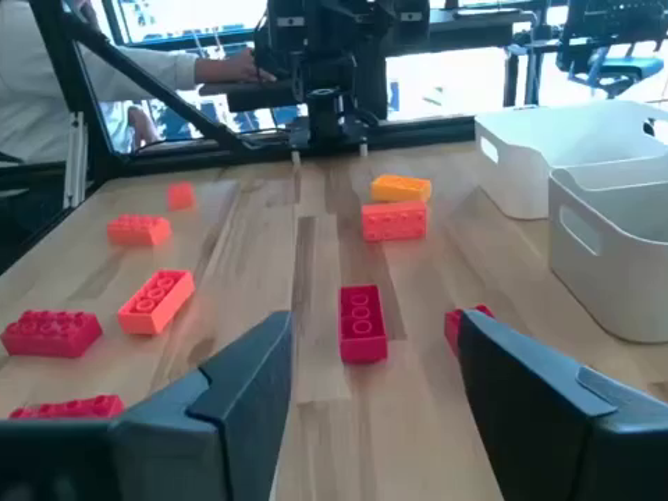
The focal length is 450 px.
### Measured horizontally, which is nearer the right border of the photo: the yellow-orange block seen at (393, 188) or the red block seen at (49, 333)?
the yellow-orange block

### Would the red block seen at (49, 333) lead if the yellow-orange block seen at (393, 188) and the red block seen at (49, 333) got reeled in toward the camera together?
yes

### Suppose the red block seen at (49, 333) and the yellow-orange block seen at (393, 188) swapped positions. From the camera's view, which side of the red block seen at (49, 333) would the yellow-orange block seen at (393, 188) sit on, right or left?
left

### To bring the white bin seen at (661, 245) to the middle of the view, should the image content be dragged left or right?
left

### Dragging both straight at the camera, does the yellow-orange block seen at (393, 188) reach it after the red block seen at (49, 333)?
yes

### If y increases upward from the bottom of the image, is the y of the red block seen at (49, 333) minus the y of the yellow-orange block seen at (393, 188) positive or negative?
negative

